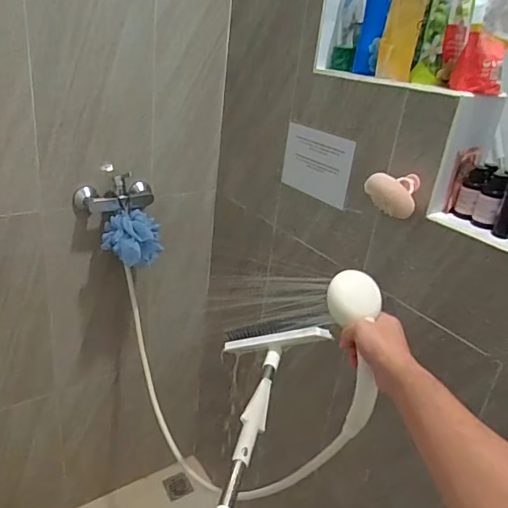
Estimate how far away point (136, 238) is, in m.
1.101
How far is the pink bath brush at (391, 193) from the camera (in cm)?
80.4
